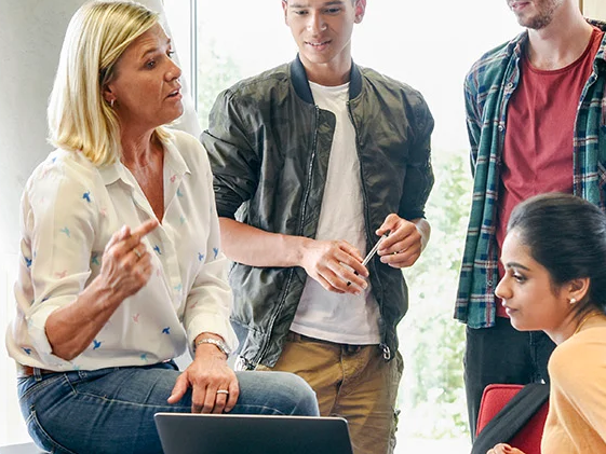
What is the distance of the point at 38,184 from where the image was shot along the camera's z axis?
256 cm

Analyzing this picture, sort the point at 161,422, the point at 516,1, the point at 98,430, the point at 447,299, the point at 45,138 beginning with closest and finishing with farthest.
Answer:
the point at 161,422
the point at 98,430
the point at 516,1
the point at 45,138
the point at 447,299

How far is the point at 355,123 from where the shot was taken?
341cm

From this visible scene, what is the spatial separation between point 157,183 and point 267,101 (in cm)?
76

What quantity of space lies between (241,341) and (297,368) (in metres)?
0.25

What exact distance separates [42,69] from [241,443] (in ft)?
7.03

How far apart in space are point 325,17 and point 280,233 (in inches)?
22.2

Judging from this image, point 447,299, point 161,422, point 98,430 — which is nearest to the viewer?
point 161,422

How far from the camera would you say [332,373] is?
3363mm

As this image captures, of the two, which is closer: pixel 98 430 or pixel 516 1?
pixel 98 430

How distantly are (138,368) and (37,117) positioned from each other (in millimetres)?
1677

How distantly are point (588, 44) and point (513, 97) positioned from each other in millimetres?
232

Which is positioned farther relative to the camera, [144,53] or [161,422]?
[144,53]

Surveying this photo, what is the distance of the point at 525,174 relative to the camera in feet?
10.6

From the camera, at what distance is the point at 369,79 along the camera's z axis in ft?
11.5

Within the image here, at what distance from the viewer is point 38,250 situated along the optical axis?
8.27 ft

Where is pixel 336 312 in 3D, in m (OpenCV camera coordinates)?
(0.09, 0.22, 3.37)

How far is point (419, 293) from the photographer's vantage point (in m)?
5.30

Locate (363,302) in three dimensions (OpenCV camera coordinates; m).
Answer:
(0.16, 0.19, 3.39)

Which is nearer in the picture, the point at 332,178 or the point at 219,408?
the point at 219,408

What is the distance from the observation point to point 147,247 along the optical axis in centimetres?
245

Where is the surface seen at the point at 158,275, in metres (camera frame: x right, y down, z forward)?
(-0.28, 0.09, 2.59)

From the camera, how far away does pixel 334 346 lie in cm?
338
